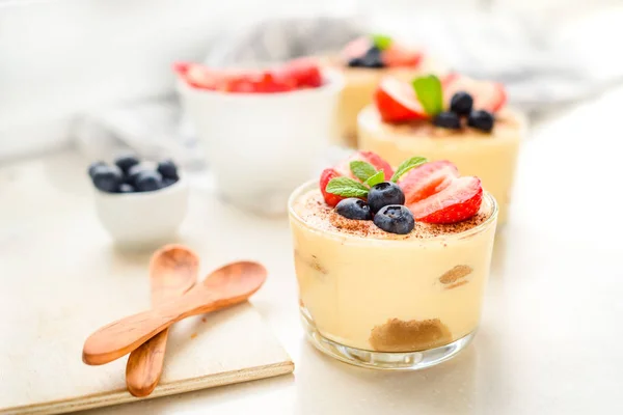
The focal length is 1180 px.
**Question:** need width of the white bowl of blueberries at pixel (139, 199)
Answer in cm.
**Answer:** around 6 cm

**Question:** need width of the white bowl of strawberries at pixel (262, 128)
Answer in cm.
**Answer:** around 9 cm

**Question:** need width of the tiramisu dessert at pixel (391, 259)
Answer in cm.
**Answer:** around 9 cm

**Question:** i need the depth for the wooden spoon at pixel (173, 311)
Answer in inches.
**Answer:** around 20 in

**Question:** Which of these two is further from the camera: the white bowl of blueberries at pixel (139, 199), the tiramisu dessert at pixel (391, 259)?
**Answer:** the white bowl of blueberries

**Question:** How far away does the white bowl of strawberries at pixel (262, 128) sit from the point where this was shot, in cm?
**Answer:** around 66 cm

